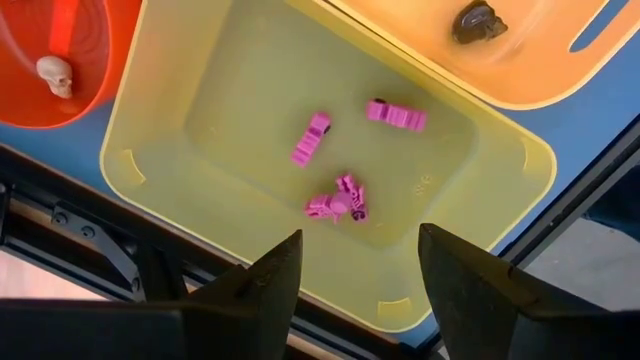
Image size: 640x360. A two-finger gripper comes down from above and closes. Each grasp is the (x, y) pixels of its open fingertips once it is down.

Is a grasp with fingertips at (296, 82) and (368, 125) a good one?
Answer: No

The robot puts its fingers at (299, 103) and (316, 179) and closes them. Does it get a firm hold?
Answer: No

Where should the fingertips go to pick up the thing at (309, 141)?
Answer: [[289, 123], [336, 150]]

